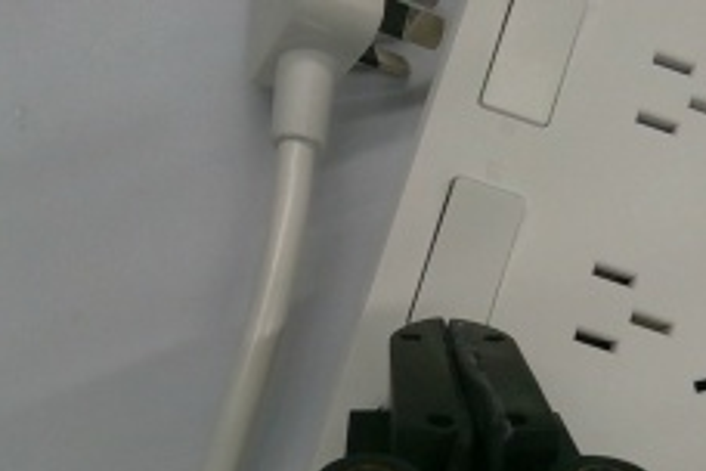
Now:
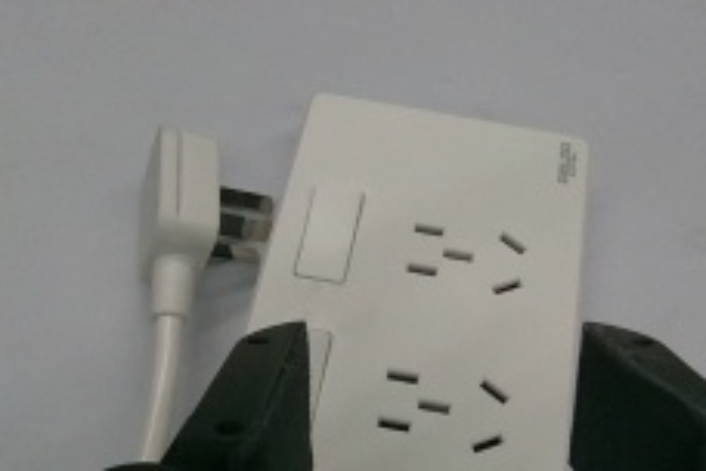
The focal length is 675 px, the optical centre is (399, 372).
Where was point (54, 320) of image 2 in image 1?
[132, 122]
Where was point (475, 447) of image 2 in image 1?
[697, 386]
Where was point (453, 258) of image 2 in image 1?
[703, 111]
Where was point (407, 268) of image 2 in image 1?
[636, 116]
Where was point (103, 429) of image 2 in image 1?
[194, 281]
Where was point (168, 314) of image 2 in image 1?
[297, 139]
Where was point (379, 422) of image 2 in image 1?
[574, 334]
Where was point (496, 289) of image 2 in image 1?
out of view
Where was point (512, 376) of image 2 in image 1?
out of view
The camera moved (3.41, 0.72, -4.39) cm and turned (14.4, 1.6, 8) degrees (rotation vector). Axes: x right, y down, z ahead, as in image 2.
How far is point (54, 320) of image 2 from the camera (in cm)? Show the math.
In image 1: (132, 122)
Lens distortion: small
Corrected for the turn = (132, 122) rotated by (-14.4, -1.6, -8) degrees = (105, 338)
Disparity in x = 105 - 54 = 51 px
Pixels from centre = 105 - 399 = -294 px
Depth = (focal length * move right - pixels from centre * move ahead) / disparity = (675 * 3.41 - (-294) * (-4.39)) / 51 = (2301.75 - 1290.66) / 51 = 1011.09 / 51 = 19.8 cm
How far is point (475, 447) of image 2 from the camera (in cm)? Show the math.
In image 1: (697, 386)
Lens distortion: small
Corrected for the turn = (697, 386) rotated by (-14.4, -1.6, -8) degrees = (694, 516)
Disparity in x = 694 - 475 = 219 px
Pixels from centre = 694 - 399 = 295 px
Depth = (focal length * move right - pixels from centre * move ahead) / disparity = (675 * 3.41 - 295 * (-4.39)) / 219 = (2301.75 - (-1295.05)) / 219 = 3596.8 / 219 = 16.4 cm
